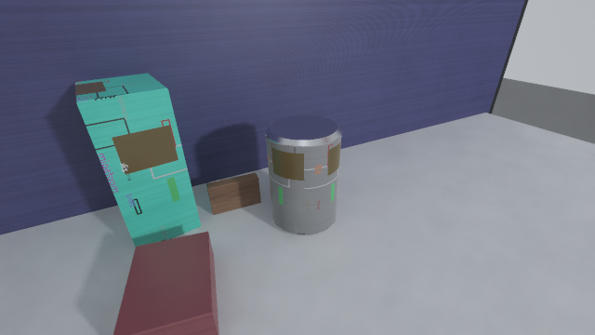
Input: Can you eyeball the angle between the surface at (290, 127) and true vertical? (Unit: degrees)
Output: 90
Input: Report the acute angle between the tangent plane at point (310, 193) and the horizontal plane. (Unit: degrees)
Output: 90
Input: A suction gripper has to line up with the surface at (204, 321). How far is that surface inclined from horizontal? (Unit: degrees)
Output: 90
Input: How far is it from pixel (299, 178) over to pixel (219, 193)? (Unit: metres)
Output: 0.111
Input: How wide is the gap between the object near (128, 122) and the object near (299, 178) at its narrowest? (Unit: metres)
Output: 0.079
